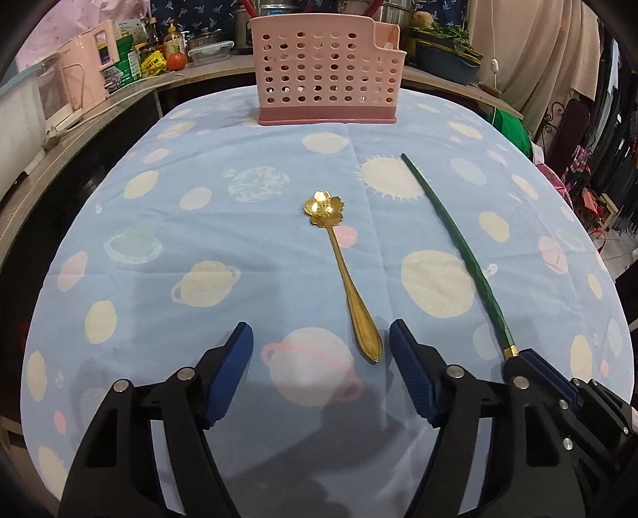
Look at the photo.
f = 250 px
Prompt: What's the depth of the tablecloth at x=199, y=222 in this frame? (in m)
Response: 0.168 m from the camera.

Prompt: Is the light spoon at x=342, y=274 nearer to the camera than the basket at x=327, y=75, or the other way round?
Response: The light spoon is closer to the camera.

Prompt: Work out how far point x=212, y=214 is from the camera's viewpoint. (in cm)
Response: 17.3 cm, roughly.

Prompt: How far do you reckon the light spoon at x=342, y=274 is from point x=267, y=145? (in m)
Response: 0.172 m or so.

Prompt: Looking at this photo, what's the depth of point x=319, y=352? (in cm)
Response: 11.8 cm or so.

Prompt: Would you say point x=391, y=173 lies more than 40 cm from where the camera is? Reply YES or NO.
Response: NO

